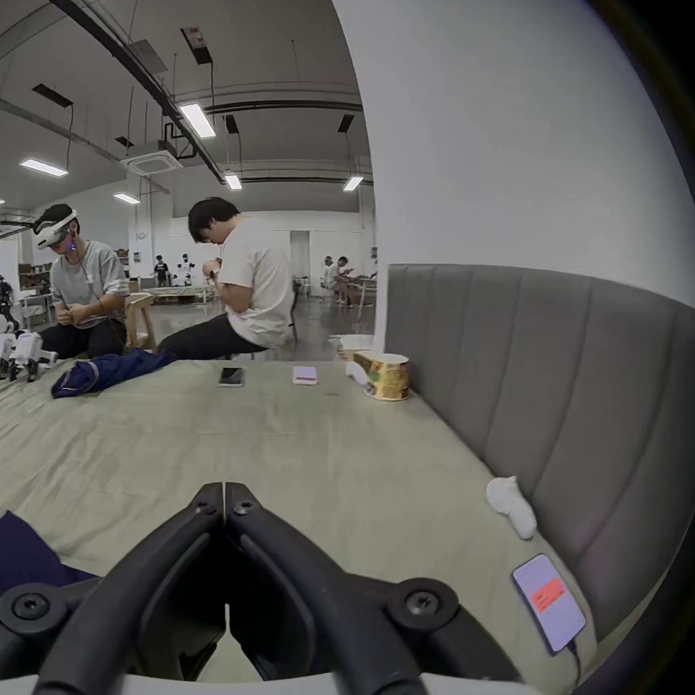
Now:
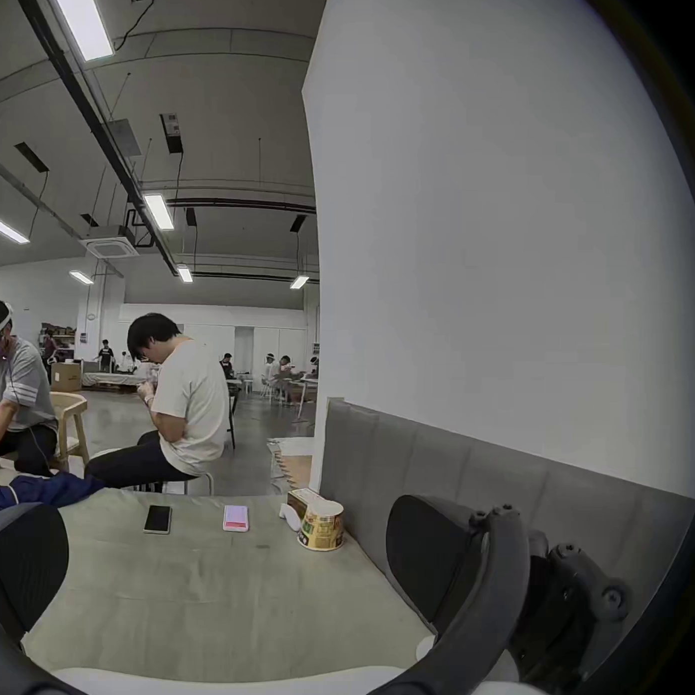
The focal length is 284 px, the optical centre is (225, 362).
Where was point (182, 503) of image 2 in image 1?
[253, 366]
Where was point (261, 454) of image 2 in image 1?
[323, 349]
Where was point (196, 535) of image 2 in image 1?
[269, 387]
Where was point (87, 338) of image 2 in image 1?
[140, 257]
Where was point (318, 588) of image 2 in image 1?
[387, 428]
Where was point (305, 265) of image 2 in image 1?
[357, 166]
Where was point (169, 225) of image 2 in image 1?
[210, 133]
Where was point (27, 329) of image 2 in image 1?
hidden
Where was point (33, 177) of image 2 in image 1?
[58, 112]
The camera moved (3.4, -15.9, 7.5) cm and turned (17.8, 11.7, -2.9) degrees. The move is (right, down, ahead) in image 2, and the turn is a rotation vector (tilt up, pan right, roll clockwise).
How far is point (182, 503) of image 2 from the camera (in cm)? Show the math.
Match in image 1: (253, 366)
Lens distortion: too large to triangulate
Depth by eye ~ 89.9 cm
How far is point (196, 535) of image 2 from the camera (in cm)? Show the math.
Match in image 1: (269, 387)
Lens distortion: too large to triangulate
Depth by eye ~ 70.8 cm
